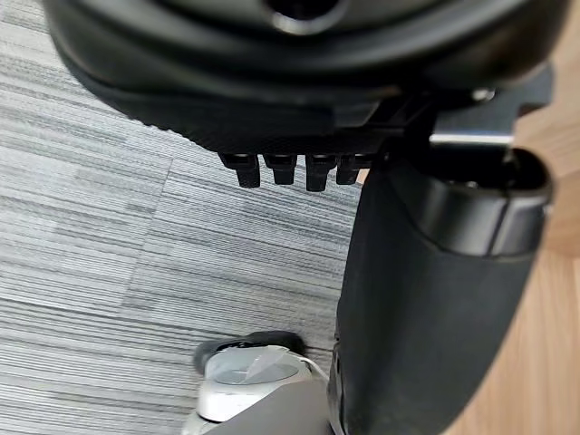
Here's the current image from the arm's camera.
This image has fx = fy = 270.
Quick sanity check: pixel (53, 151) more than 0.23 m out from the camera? Yes.
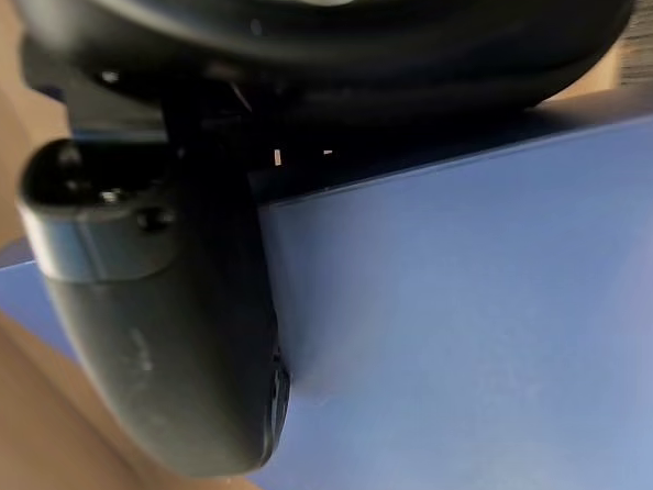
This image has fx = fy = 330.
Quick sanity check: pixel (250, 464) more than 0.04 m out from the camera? Yes.
